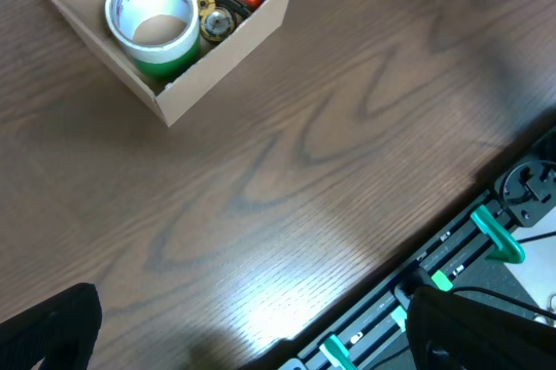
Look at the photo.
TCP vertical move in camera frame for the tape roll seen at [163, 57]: up
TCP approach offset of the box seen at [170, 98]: 26 centimeters
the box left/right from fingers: left by 8 centimeters
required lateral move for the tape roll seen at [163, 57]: left
